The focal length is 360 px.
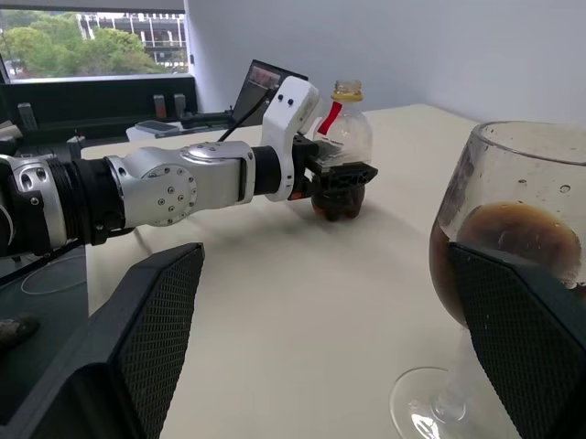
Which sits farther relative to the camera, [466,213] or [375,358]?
[375,358]

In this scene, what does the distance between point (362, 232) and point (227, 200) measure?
6.35 inches

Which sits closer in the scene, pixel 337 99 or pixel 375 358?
pixel 375 358

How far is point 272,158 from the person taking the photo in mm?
361

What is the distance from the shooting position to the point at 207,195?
333 mm

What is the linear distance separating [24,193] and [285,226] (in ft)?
0.825

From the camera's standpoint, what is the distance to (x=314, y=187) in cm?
39.4

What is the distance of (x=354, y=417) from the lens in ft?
0.764

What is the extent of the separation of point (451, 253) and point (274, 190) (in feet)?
0.907

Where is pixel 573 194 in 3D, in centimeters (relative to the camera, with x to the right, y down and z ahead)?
(10.1, -0.8, 12.6)

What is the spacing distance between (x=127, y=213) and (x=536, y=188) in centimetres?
26.5

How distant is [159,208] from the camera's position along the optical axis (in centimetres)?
30.1

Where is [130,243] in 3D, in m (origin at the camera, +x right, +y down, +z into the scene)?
(-0.164, 0.027, 0.386)

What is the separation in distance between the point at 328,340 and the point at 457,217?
6.51 inches

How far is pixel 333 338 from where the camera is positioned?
11.27 inches

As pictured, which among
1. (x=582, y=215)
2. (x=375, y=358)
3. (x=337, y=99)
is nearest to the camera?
(x=582, y=215)

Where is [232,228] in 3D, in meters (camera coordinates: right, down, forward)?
(-0.061, 0.012, 0.417)

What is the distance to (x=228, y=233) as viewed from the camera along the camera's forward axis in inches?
16.05

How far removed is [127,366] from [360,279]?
307 mm

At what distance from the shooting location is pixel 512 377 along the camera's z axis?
74 mm

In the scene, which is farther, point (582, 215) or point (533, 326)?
point (582, 215)

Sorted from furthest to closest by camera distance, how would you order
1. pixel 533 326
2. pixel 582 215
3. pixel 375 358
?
pixel 375 358 → pixel 582 215 → pixel 533 326

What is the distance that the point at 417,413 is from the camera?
23.5 cm
